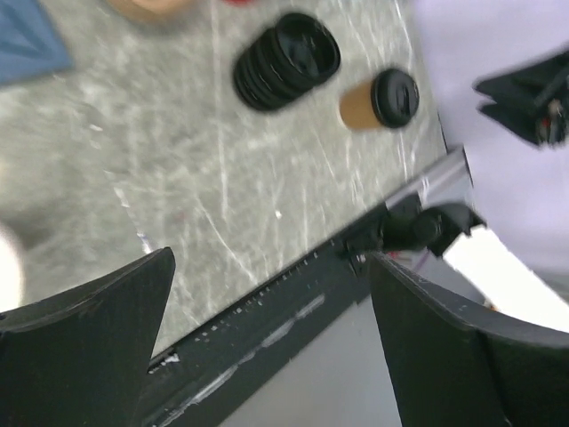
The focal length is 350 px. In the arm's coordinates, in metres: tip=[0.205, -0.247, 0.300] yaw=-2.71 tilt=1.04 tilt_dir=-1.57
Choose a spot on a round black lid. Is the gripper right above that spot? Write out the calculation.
Round black lid: pixel (394, 89)
Where the gripper would land: (131, 236)
Offset right in the image: about 0.300 m
Offset up in the image: about 0.195 m
Image right, in the arm's axes = (cos(yaw), sin(yaw)) = (cos(-2.71), sin(-2.71)) = (-0.908, -0.418)
Image up, in the arm's axes = (-sin(yaw), cos(yaw)) = (0.418, -0.908)
Move = offset right * image right + offset up * image up = 0.300 * (-0.908, -0.418) + 0.195 * (0.418, -0.908) = (-0.191, -0.302) m
New position = tip + move = (0.205, -0.247) + (-0.191, -0.302) = (0.014, -0.549) m
Distance to move = sqrt((-0.191)^2 + (-0.302)^2) = 0.357 m
Lined up (within 0.02 m)? 0.357 >= 0.02, so no
